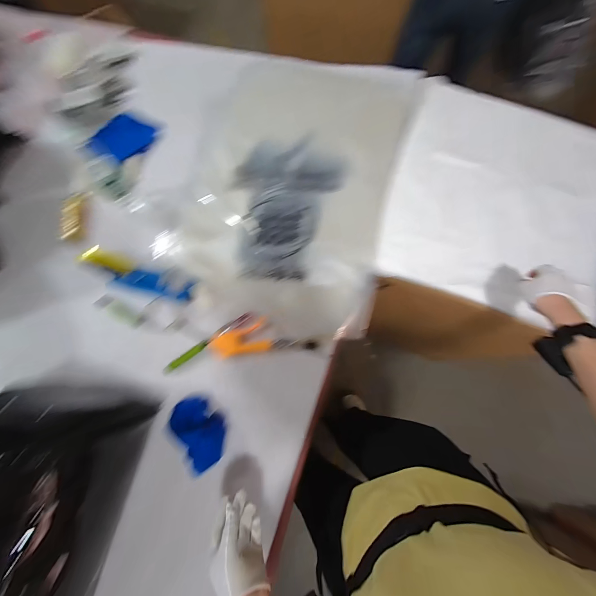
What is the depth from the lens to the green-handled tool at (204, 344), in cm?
62.1
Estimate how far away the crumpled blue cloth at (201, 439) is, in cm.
55.4
